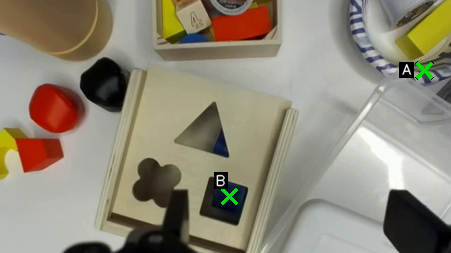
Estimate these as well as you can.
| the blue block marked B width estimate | 3 centimeters |
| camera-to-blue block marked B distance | 31 centimeters |
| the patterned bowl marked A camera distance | 39 centimeters |
